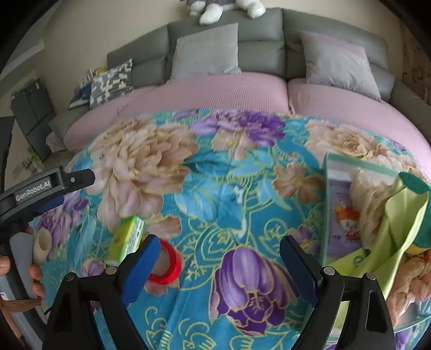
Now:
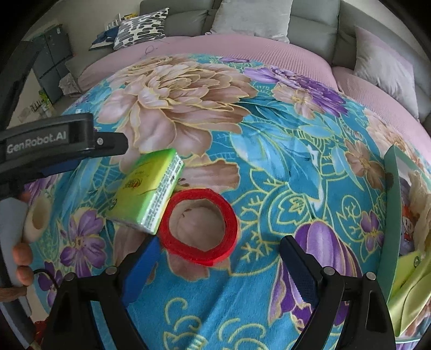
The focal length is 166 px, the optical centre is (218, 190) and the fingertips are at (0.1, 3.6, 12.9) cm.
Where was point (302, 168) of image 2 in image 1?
[227, 209]
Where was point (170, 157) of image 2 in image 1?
[134, 221]
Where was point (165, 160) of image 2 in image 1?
[131, 223]
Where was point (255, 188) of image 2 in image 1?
[191, 231]
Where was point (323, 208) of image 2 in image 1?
[246, 235]
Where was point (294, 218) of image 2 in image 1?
[221, 247]
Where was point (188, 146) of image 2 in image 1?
[149, 209]
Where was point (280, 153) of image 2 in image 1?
[210, 200]
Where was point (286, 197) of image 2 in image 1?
[214, 233]
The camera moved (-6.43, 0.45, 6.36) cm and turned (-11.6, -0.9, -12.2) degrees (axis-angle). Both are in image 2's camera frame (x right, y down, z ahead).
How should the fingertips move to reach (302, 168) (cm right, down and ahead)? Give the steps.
Same point in image 1: (227, 209)
Lens distortion: too large to triangulate
Estimated depth ≈ 14.0 cm
Right of the camera ≈ 7.8 cm
Down from the camera ≈ -2.0 cm
From the fingertips = (right, down, depth) - fingertips = (7.8, -2.0, 14.0) - (0.1, 3.6, 12.9) = (7.7, -5.6, 1.1) cm
If I closed now, would that point be between the fingertips? no
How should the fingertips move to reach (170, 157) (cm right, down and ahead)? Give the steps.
Same point in image 1: (134, 221)
Lens distortion: too large to triangulate
Estimated depth ≈ 11.8 cm
Right of the camera = (x - centre x) * depth / focal length = (170 - 218) * 11.8 / 166 = -3.4 cm
Down from the camera = (y - centre y) * depth / focal length = (157 - 190) * 11.8 / 166 = -2.3 cm
From the fingertips = (right, down, depth) - fingertips = (-3.4, -2.3, 11.8) - (0.1, 3.6, 12.9) = (-3.5, -5.9, -1.1) cm
If I closed now, would that point be between the fingertips? no
